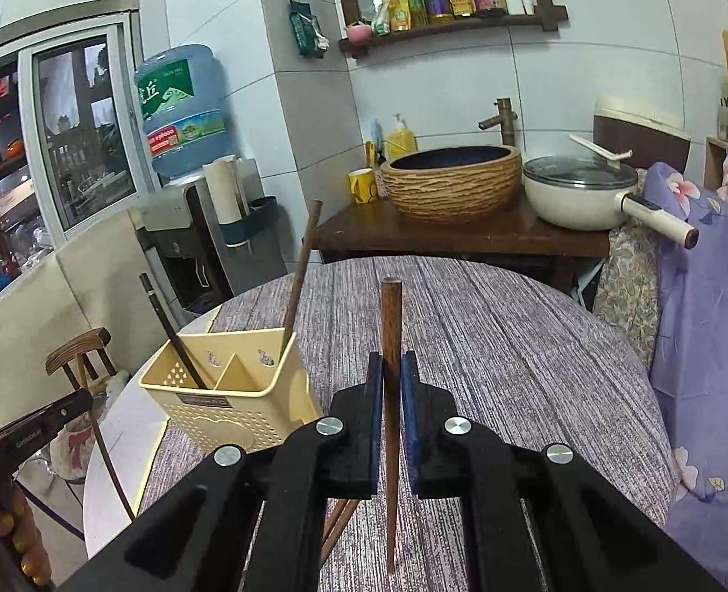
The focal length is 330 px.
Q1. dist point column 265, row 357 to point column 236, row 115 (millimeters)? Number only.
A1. 896

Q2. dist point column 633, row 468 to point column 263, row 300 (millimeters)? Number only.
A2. 639

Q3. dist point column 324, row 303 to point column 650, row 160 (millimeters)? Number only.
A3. 838

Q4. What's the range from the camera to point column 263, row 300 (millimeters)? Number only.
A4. 633

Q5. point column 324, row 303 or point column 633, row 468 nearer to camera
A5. point column 633, row 468

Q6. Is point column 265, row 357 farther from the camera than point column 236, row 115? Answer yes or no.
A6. no

